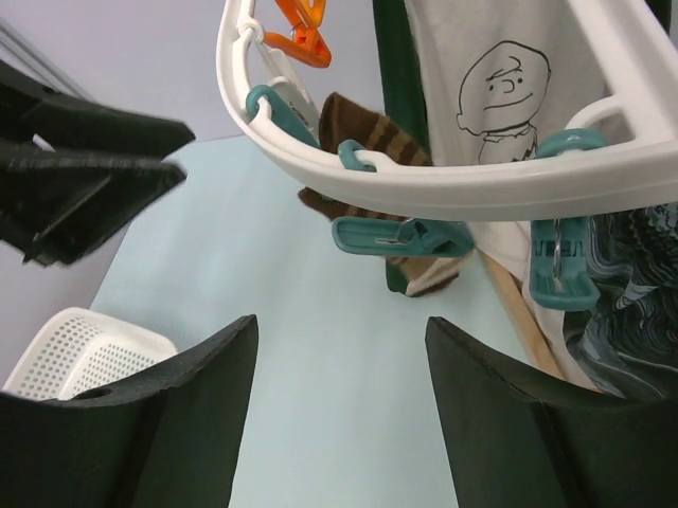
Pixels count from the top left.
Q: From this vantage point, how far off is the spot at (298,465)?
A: approximately 504mm
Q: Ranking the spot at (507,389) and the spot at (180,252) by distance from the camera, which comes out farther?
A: the spot at (180,252)
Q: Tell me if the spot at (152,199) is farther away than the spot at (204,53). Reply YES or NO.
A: NO
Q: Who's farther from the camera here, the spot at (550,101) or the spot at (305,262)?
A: the spot at (305,262)
